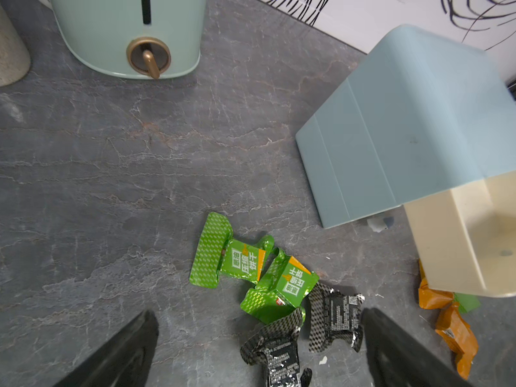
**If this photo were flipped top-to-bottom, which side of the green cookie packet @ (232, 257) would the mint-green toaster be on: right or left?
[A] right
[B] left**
B

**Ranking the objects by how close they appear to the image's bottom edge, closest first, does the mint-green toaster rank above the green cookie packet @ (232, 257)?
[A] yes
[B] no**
B

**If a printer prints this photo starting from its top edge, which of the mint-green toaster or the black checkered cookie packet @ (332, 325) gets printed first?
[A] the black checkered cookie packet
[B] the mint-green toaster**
B

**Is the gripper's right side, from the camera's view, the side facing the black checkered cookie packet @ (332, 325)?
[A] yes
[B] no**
A

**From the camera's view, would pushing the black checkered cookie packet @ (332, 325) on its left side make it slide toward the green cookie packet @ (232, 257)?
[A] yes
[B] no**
B

